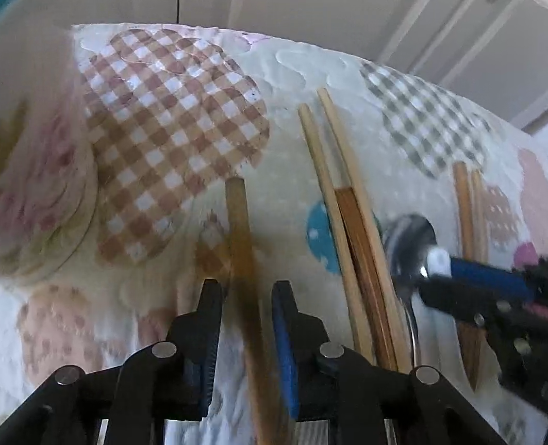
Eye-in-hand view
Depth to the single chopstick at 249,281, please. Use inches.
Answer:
Looks like 5.3 in.
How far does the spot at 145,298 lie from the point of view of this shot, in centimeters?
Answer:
About 12.2 cm from the camera.
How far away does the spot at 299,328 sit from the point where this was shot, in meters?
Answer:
About 0.093 m from the camera.
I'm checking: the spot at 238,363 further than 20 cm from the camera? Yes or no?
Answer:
No
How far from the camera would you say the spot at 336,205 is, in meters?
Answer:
I'd say 0.153 m.
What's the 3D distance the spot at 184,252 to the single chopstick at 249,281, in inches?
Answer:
Somewhere around 1.2 in.
